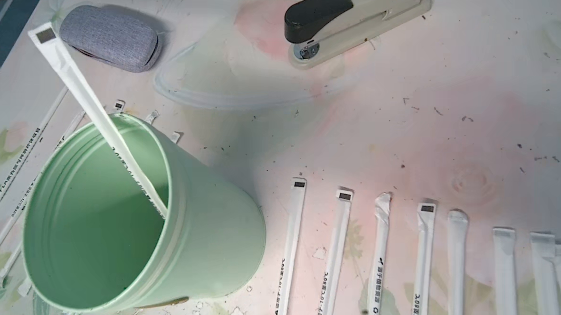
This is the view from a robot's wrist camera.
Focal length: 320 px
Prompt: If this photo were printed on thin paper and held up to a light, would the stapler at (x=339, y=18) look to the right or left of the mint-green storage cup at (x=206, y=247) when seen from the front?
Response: Right

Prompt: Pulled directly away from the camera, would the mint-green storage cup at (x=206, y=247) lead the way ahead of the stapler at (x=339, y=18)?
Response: No

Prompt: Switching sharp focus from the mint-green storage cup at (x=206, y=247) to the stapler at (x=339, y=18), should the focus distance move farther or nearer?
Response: Farther

